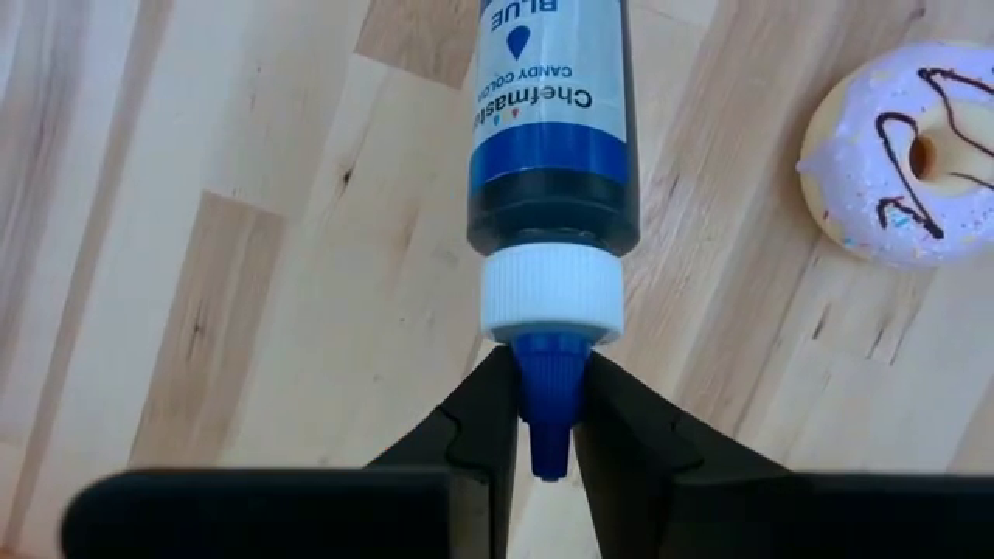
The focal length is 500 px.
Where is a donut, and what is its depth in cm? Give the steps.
Pixel: (895, 168)
Opposite edges: (895, 50), (895, 264)
Size in pixels = 264 - 50 = 214 px
Actual size ≈ 7.9 cm
Depth = focal length × actual size / size in pixels = 500 × 7.9 / 214 = 18.5 cm
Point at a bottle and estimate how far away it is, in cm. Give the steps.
Pixel: (553, 163)
Opposite edges: (469, 240), (637, 240)
Size in pixels = 637 - 469 = 168 px
Actual size ≈ 3.3 cm
Depth = focal length × actual size / size in pixels = 500 × 3.3 / 168 = 9.8 cm
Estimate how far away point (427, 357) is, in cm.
22.1
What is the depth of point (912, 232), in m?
0.185
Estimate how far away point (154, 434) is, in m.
0.226
